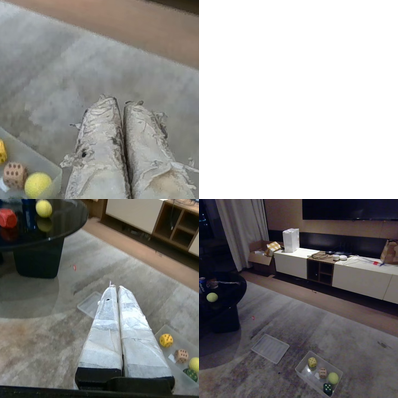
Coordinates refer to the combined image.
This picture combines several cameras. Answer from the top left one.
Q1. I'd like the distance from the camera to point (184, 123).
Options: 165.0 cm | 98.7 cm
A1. 98.7 cm

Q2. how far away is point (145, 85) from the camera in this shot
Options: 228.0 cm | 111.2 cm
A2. 111.2 cm

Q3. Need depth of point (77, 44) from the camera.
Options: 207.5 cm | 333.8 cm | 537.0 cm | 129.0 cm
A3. 129.0 cm

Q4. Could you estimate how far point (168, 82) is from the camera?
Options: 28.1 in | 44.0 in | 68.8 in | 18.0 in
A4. 44.0 in

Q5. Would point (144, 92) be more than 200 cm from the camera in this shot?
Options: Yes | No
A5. No

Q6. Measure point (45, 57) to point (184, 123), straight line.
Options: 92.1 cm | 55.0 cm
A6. 55.0 cm

